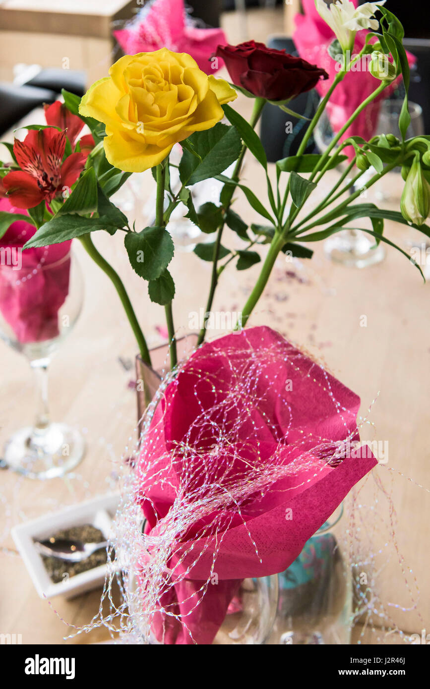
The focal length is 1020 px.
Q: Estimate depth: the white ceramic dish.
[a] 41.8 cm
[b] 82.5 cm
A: b
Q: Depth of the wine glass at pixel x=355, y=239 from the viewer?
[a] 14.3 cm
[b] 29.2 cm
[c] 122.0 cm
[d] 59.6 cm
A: c
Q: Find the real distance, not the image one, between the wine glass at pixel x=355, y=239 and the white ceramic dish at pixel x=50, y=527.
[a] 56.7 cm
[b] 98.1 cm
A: a
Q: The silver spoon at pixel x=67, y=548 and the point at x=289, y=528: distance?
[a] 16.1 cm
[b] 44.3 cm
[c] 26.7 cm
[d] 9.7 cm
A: c
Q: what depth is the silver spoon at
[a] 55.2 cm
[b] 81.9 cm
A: b
